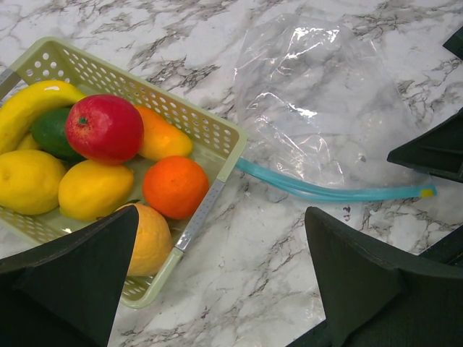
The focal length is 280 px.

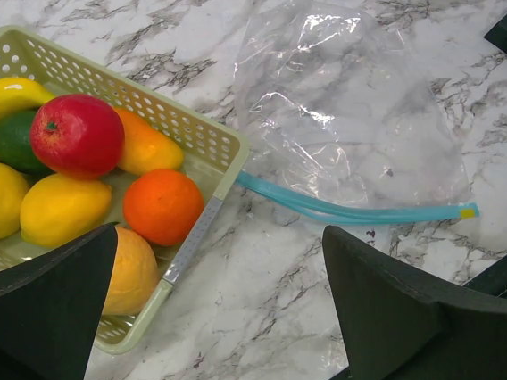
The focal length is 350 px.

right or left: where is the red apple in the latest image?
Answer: left
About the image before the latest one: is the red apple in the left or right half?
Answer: left
